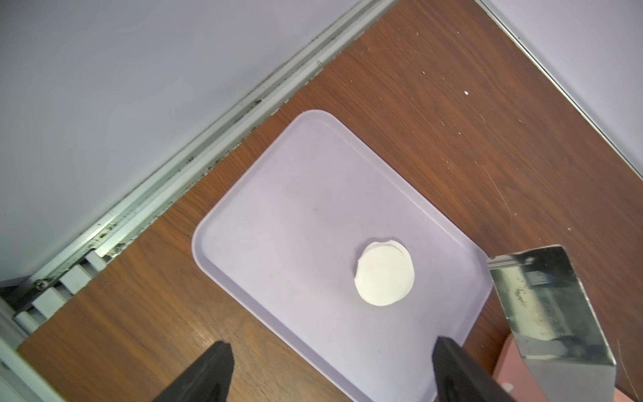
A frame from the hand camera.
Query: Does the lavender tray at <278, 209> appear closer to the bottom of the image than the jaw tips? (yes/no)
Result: No.
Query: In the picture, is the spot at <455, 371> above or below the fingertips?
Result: In the picture, the spot at <455, 371> is below the fingertips.
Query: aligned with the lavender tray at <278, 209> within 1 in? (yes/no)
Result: no
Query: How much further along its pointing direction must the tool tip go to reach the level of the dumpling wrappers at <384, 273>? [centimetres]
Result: It's 15.0 cm.
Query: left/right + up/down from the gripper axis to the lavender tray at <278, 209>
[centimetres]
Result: The in-plane displacement from the gripper axis to the lavender tray at <278, 209> amounts to 5.1 cm to the left and 2.9 cm down.
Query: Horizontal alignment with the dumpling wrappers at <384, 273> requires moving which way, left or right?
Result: Right for the dumpling wrappers at <384, 273>.
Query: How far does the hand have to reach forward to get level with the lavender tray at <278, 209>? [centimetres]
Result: About 18.1 cm.
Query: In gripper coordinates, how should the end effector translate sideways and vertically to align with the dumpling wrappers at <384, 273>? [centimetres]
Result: You'd move 7.6 cm to the right and 9.3 cm down.
